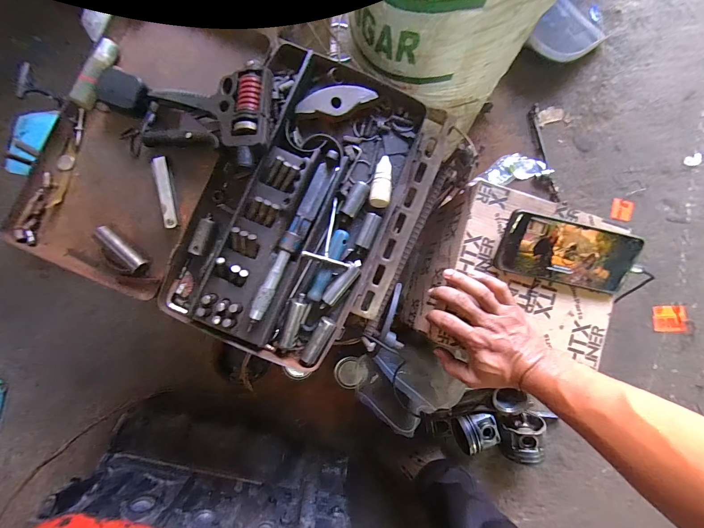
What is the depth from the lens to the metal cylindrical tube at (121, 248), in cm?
37.4
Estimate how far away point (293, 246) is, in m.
0.354
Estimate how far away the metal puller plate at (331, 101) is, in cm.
38.8
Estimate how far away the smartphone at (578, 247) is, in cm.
39.5
